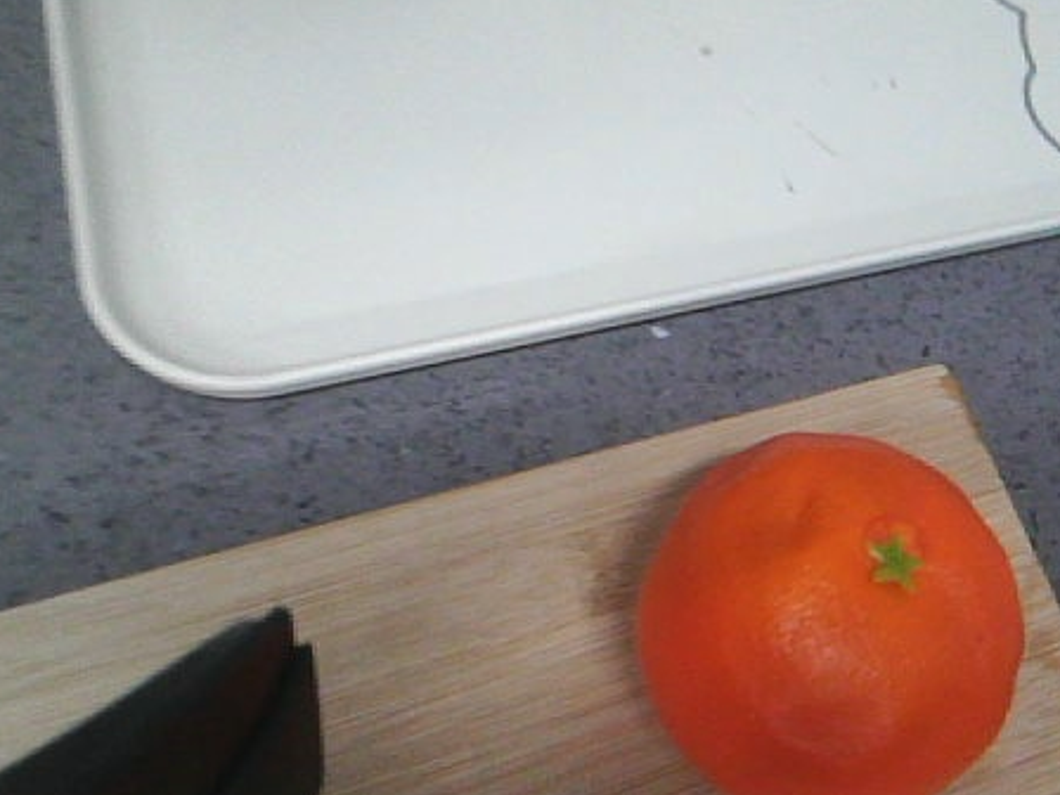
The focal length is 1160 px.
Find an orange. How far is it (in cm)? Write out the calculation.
Position in the image: (831, 623)
Edge pixels: (660, 546), (1003, 718)
Size in the image = √((1003 − 660)² + (718 − 546)²) = 384 px
Real size ≈ 6.7 cm
Distance = focal length × real size / size in the image = 1160 × 6.7 / 384 = 20.2 cm
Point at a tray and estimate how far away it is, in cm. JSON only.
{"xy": [543, 121], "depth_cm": 29.7}
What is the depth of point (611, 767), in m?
0.23
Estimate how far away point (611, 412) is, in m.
0.27
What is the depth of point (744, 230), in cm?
29.5
